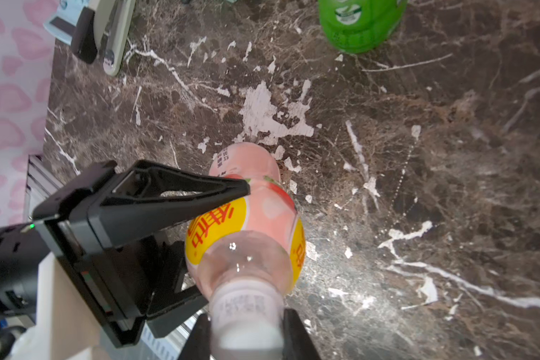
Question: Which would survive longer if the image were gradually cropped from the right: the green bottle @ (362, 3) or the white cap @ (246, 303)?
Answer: The white cap

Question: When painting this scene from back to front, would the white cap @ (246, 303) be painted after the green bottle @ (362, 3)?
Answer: Yes

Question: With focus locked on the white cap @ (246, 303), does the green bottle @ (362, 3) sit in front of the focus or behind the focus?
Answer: Behind the focus

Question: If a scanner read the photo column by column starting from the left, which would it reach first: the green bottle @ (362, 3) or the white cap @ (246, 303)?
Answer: The white cap

